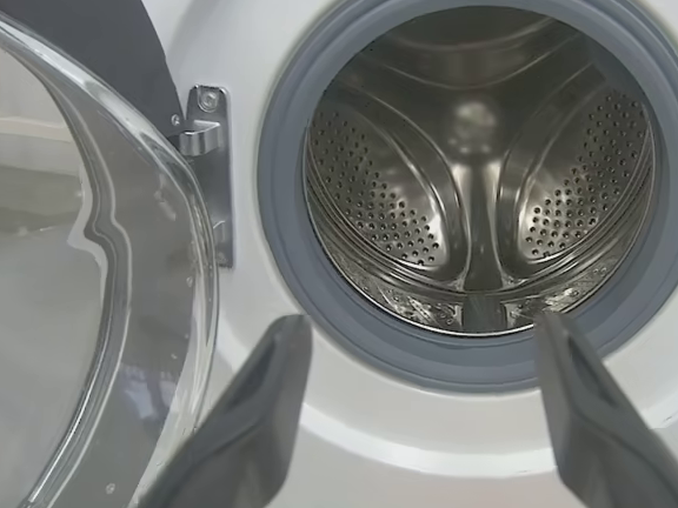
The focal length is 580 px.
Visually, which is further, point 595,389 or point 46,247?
point 46,247

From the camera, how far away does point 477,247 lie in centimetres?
83.2

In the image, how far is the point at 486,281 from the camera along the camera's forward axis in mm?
848

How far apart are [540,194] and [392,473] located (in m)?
0.445

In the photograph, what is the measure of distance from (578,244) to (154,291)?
0.623 metres

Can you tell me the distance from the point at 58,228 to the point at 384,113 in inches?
21.73

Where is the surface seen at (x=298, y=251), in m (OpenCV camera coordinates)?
(-0.030, -0.001, 0.481)

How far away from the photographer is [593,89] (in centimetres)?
70.2

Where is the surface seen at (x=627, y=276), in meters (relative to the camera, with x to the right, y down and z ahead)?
(0.240, 0.019, 0.444)

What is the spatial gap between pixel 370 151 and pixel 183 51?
1.383ft

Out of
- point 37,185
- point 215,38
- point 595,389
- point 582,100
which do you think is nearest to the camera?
point 595,389

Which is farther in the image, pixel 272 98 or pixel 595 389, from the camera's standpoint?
pixel 272 98

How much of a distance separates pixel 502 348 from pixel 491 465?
0.111 meters

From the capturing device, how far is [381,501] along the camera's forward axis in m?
0.543

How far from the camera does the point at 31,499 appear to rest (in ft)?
1.117

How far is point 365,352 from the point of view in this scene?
505mm

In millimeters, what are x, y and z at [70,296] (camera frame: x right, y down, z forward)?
(-146, 25, 336)

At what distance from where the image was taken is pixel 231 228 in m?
0.479

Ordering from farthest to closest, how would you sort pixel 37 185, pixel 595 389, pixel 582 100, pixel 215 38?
pixel 582 100
pixel 215 38
pixel 37 185
pixel 595 389

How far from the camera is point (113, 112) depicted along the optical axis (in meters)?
0.277

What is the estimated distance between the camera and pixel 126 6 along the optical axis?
0.341m

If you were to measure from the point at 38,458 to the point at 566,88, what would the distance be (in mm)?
672
